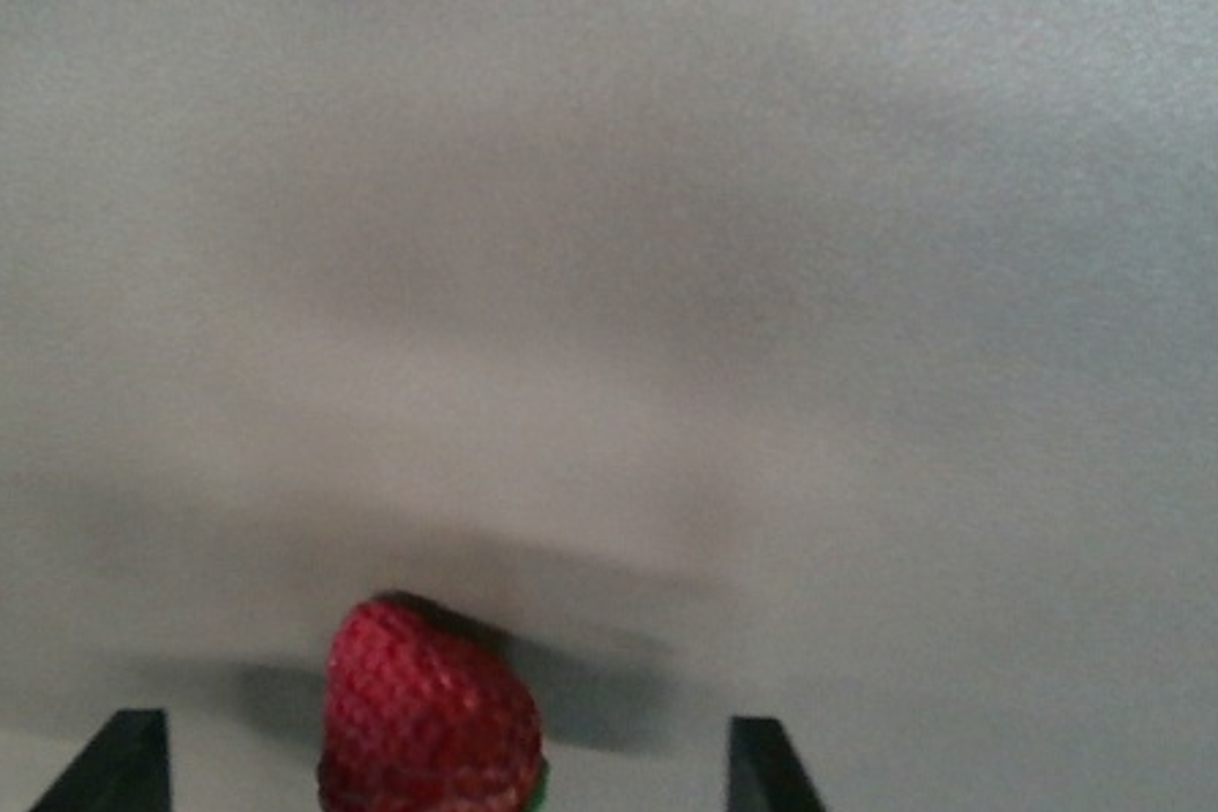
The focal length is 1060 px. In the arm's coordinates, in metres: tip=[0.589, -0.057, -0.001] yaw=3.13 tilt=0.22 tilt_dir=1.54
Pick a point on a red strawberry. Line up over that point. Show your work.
Red strawberry: pixel (431, 767)
Spot straight below the gripper: (457, 747)
Gap right in the picture ≈ -0.002 m
Gap up in the picture ≈ 0.016 m
Picture right, in the arm's axes = (cos(yaw), sin(yaw)) = (cos(3.13), sin(3.13)) = (-1.000, 0.012)
Picture up, in the arm's axes = (-sin(yaw), cos(yaw)) = (-0.012, -1.000)
Move = gap right × picture right + gap up × picture up = -0.002 × (-1.000, 0.012) + 0.016 × (-0.012, -1.000) = (0.002, -0.016) m
Goal = tip + move = (0.589, -0.057) + (0.002, -0.016) = (0.591, -0.073) m
Length of the move = √(0.002² + (-0.016)²) = 0.016 m
Lined up to begin with (within 0.02 m)? 0.016 < 0.02, so yes
